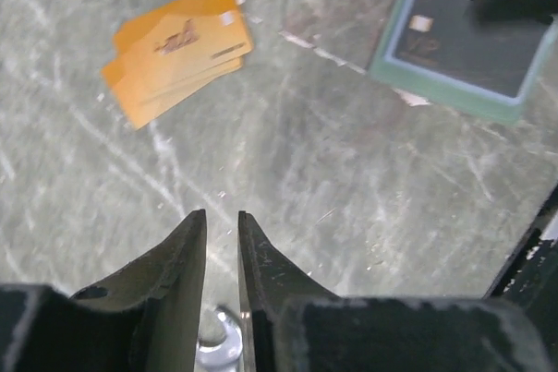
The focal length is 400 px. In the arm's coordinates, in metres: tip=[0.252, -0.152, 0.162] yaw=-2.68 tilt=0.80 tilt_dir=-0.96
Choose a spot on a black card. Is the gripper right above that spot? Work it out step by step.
Black card: at (482, 55)
Where the gripper would land: (260, 177)
Gap right in the image ≈ 0.148 m
Gap up in the image ≈ 0.087 m
Image right, in the arm's axes = (cos(yaw), sin(yaw)) = (cos(-2.68), sin(-2.68)) = (-0.895, -0.445)
Image up, in the arm's axes = (-sin(yaw), cos(yaw)) = (0.445, -0.895)
Move = gap right × image right + gap up × image up = 0.148 × (-0.895, -0.445) + 0.087 × (0.445, -0.895) = (-0.094, -0.144) m
Goal = tip + move = (0.252, -0.152) + (-0.094, -0.144) = (0.158, -0.296) m
Length of the move = √((-0.094)² + (-0.144)²) = 0.172 m
Lined up (within 0.02 m)? 0.172 ≥ 0.02, so no
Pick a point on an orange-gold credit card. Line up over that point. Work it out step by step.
Orange-gold credit card: at (186, 37)
Where the gripper would land: (260, 177)
Gap right in the image ≈ -0.056 m
Gap up in the image ≈ 0.101 m
Image right, in the arm's axes = (cos(yaw), sin(yaw)) = (cos(-2.68), sin(-2.68)) = (-0.895, -0.445)
Image up, in the arm's axes = (-sin(yaw), cos(yaw)) = (0.445, -0.895)
Move = gap right × image right + gap up × image up = -0.056 × (-0.895, -0.445) + 0.101 × (0.445, -0.895) = (0.095, -0.065) m
Goal = tip + move = (0.252, -0.152) + (0.095, -0.065) = (0.347, -0.217) m
Length of the move = √(0.095² + (-0.065)²) = 0.115 m
Lined up before the move (within 0.02 m)? 0.115 ≥ 0.02, so no
